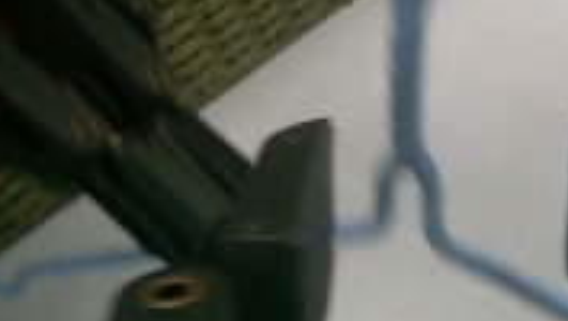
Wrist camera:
(1) Which one is farther, camera-wise: point x=229, y=117 or point x=515, y=239?
Solution: Point x=229, y=117.
(2) How much distance separates the camera from point x=139, y=155?
Solution: 0.157 metres.
(3) Of point x=290, y=168 and point x=146, y=91, which lies nearer to the camera?
Solution: Point x=290, y=168.
(4) the depth at point x=165, y=94?
Solution: 0.167 metres.
(5) For this image, determine the depth of point x=361, y=207.
Solution: 0.307 metres.
(6) Between point x=229, y=117 and point x=515, y=239, how far is it?
Solution: 0.166 metres.
